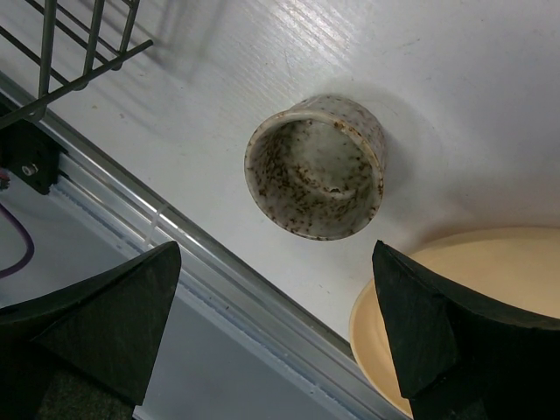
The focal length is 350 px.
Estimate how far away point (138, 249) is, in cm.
33.3
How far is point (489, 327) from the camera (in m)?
0.06
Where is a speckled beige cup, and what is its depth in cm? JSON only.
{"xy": [316, 157], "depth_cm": 20.0}
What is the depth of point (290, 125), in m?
0.20
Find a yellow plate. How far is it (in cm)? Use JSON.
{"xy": [508, 264], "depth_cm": 19.1}
